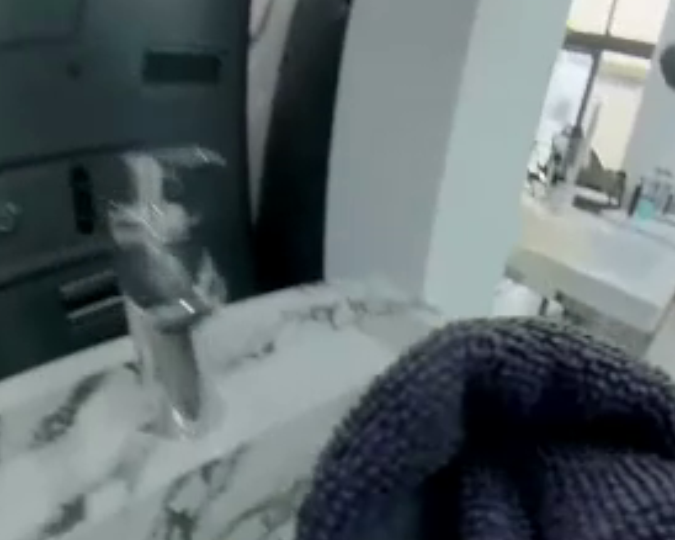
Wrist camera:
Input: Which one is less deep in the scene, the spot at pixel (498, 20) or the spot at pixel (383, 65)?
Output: The spot at pixel (498, 20).
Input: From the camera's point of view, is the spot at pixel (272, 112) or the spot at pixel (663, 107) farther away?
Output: The spot at pixel (663, 107).
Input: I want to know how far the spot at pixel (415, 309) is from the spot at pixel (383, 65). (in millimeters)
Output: 356 mm.
